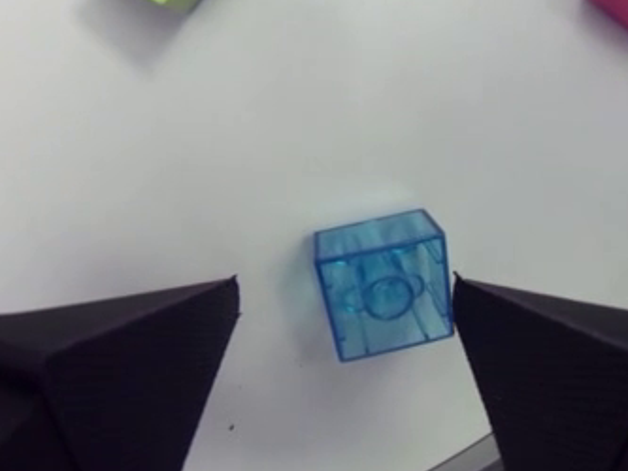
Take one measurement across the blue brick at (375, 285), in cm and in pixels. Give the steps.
True size: about 3.3 cm
Endpoints: (320, 299), (447, 269)
Size in the image = sqrt((447 - 320)^2 + (299 - 269)^2) = 130 px
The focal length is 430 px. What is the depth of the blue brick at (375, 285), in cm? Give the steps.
Depth = focal length * true size / size in the image = 430 * 3.3 / 130 = 10.9 cm
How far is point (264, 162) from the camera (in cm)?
11.4
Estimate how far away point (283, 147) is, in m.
0.11
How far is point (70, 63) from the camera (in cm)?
10.1
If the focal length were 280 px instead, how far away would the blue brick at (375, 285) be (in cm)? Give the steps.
Depth = focal length * true size / size in the image = 280 * 3.3 / 130 = 7.1 cm
